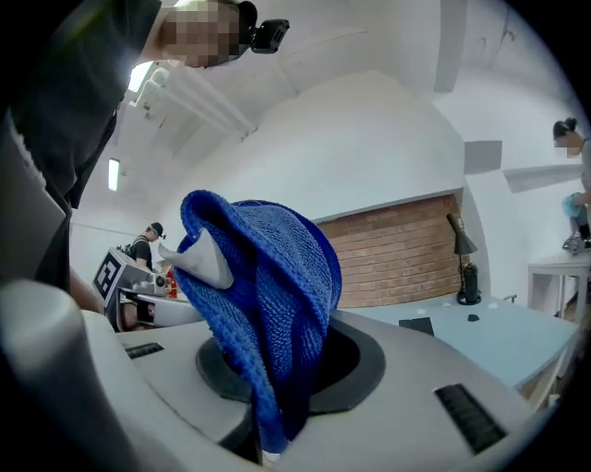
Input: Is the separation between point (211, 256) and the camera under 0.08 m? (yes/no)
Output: yes
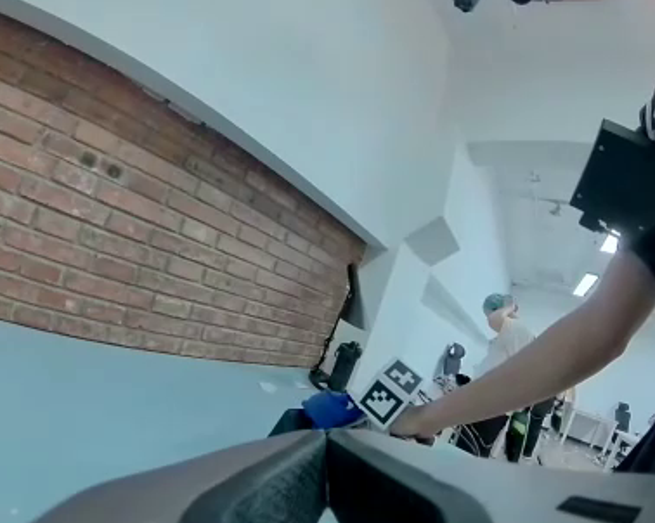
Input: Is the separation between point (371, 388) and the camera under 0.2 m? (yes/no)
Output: no
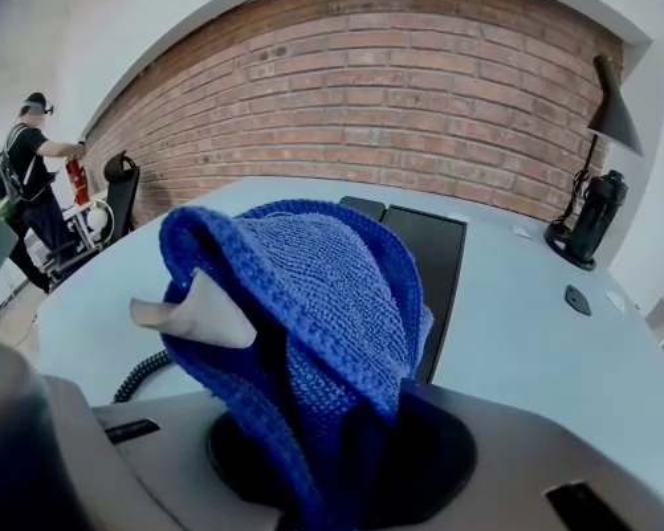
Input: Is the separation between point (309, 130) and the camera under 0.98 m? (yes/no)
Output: yes
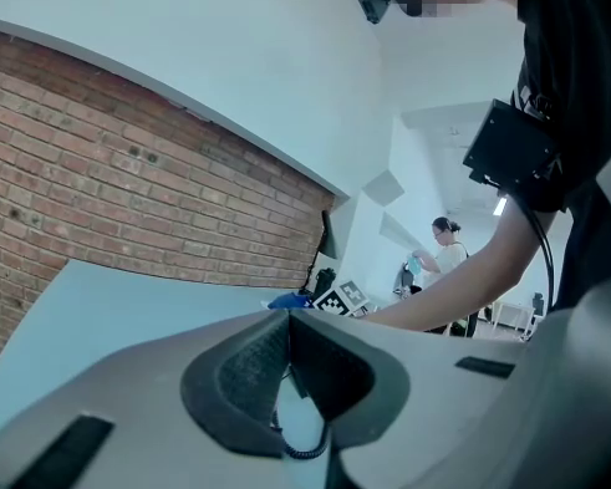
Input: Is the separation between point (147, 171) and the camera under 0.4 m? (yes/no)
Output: no
